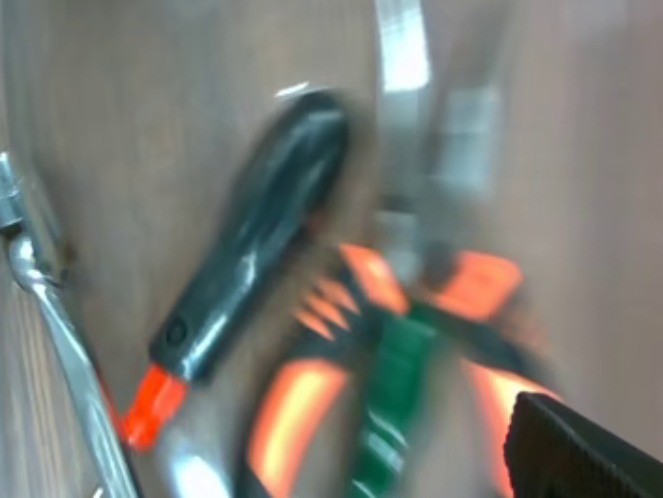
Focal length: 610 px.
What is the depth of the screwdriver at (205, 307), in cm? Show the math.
Physical size ≈ 11.3 cm
Opposite edges: (123, 435), (338, 101)
Apparent size = √((338 - 123)² + (435 - 101)²) = 397 px
Distance from the camera = focal length × physical size / apparent size = 610 × 11.3 / 397 = 17.4 cm
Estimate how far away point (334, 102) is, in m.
0.171
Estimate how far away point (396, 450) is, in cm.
17.3
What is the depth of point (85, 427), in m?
0.175
